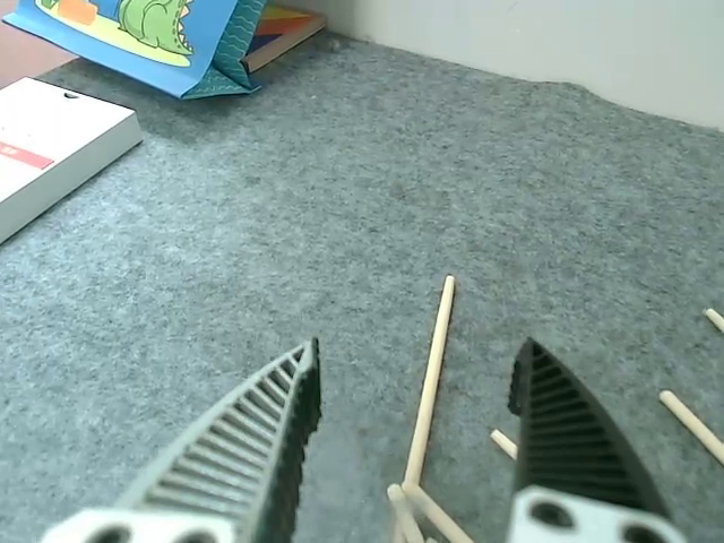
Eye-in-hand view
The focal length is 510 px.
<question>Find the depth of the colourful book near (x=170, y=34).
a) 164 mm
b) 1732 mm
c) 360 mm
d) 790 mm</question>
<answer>c)</answer>
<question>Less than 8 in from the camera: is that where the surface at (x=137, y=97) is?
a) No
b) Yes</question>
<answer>a)</answer>
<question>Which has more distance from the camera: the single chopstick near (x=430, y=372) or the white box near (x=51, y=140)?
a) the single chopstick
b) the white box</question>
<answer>b)</answer>
